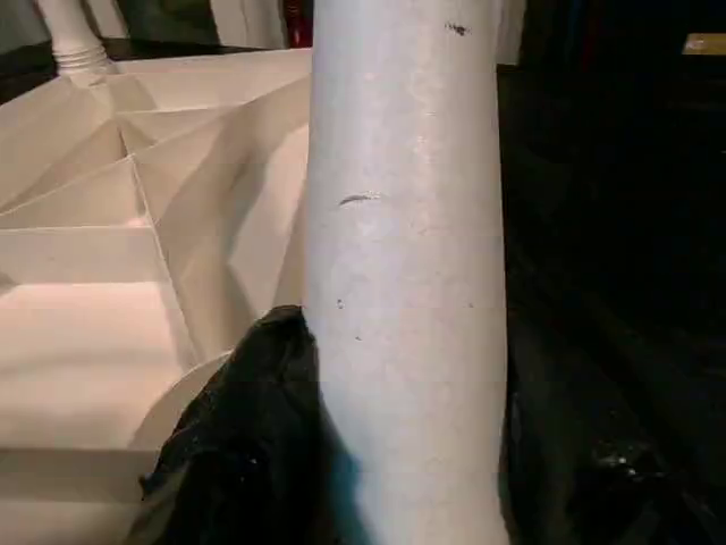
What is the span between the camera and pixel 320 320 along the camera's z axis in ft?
0.28

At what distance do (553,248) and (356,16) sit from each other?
0.582 ft

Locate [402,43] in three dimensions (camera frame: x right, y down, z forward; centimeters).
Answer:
(0.7, -4.5, 8.4)

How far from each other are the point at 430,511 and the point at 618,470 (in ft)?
0.10

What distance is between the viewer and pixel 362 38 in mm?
86

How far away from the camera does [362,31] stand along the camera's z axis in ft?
0.28

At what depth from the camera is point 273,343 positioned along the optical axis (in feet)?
0.27

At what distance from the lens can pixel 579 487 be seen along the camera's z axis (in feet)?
0.21

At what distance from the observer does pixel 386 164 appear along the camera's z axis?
0.08 metres

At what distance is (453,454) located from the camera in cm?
7.5

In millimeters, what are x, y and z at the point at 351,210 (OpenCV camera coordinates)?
(-3, -13, 83)

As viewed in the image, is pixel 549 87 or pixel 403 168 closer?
pixel 403 168

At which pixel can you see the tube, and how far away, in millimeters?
[407,228], 79 millimeters

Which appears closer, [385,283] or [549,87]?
[385,283]

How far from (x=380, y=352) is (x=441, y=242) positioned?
22 mm

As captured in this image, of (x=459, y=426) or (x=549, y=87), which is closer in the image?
(x=459, y=426)

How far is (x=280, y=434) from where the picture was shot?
68 mm

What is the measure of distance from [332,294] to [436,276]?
0.75 inches
